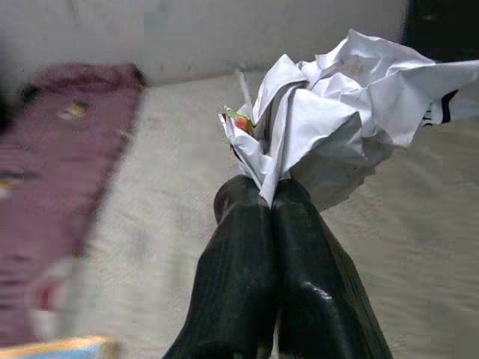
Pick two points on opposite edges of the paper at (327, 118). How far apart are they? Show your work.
True size: about 7.0 cm
Edge pixels: (242, 172), (425, 57)
Size in pixels = sqrt((425 - 242)^2 + (172 - 57)^2) = 216 px
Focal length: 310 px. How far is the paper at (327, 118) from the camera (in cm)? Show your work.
Depth = focal length * true size / size in pixels = 310 * 7.0 / 216 = 10.0 cm
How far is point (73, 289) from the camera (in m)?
0.498
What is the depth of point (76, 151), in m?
0.856
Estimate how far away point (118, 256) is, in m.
0.559
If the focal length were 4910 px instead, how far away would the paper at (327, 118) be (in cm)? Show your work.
Depth = focal length * true size / size in pixels = 4910 * 7.0 / 216 = 159.1 cm
